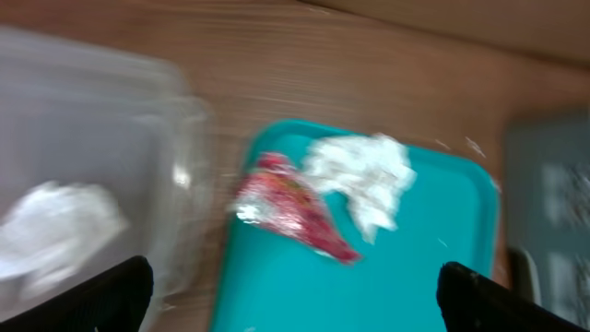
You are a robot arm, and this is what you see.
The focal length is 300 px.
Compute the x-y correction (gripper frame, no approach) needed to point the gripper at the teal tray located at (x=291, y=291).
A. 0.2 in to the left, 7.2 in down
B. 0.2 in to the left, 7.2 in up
A. 0.2 in to the left, 7.2 in down
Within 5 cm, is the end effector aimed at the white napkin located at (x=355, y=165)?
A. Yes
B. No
B. No
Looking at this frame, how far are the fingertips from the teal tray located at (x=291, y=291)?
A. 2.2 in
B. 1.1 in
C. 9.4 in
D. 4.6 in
C. 9.4 in
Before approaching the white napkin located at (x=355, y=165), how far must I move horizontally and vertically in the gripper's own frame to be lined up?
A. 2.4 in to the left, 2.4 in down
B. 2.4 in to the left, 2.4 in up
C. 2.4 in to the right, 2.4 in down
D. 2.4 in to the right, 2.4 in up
C. 2.4 in to the right, 2.4 in down
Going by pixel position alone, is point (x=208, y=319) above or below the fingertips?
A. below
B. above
A. below
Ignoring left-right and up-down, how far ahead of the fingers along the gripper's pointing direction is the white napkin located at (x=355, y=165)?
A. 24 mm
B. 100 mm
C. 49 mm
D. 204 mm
D. 204 mm
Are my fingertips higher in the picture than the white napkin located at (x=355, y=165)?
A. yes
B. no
B. no
